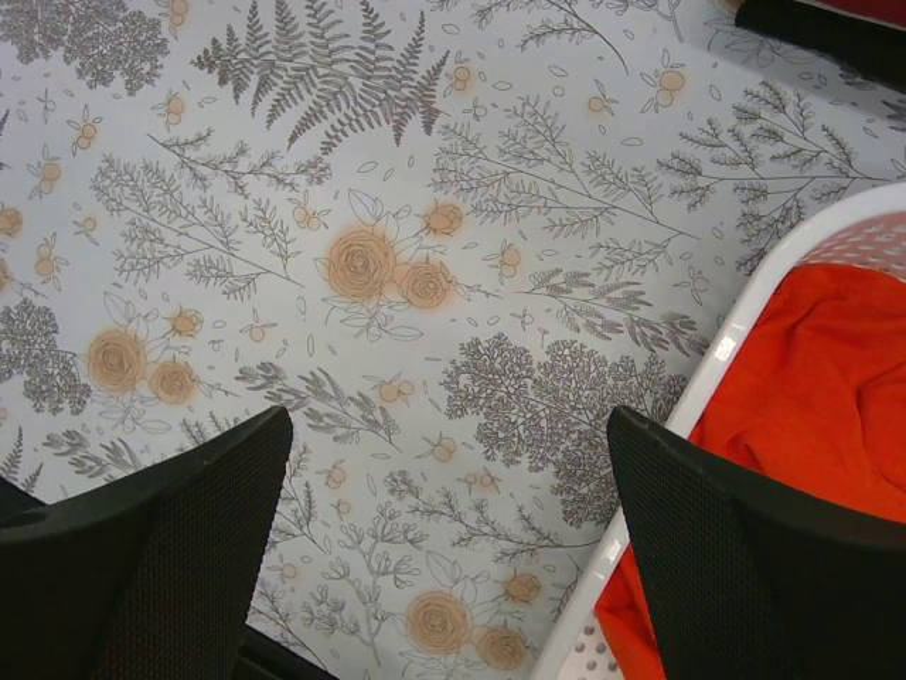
Which way should a virtual pan shift the view, left or right, so that the orange fabric seen at 807,410 drifts toward the centre? Answer: Right.
Suppose the lens faces north horizontally: is the orange fabric seen at 807,410 more to the east or west of the image centre? Answer: East.
